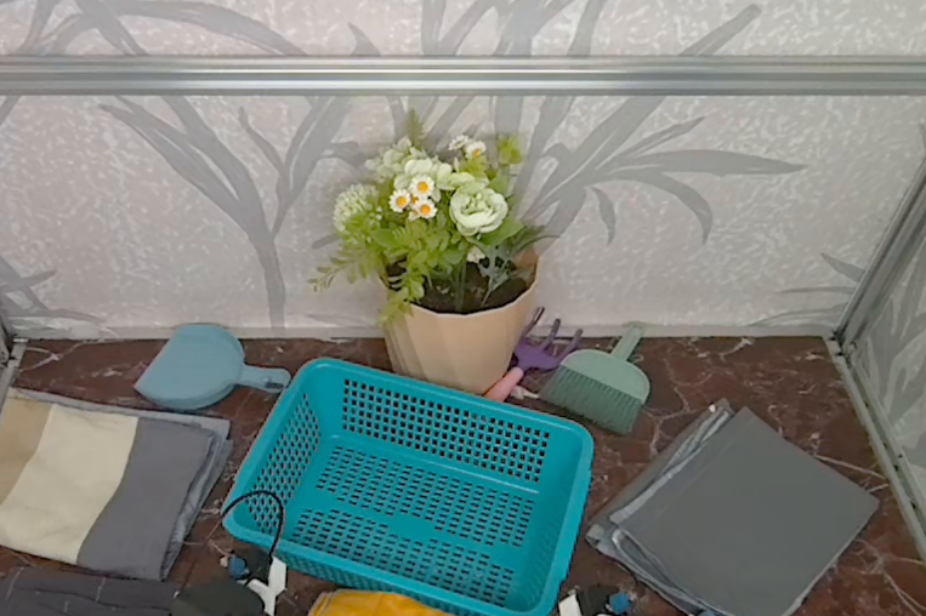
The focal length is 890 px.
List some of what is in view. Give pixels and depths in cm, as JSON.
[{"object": "plain grey folded pillowcase", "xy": [728, 494], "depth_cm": 108.6}, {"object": "beige grey striped pillowcase", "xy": [90, 484], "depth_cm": 106.3}, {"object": "green toy scoop", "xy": [604, 386], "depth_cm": 117.1}]
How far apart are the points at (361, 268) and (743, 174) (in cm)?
49.3
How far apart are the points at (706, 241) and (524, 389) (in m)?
0.31
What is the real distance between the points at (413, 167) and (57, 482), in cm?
55.0
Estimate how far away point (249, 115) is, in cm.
102.5
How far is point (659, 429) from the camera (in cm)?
113.3
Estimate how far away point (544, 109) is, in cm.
102.6
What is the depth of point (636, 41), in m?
0.96
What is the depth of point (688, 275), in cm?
121.6
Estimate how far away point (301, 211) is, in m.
1.13
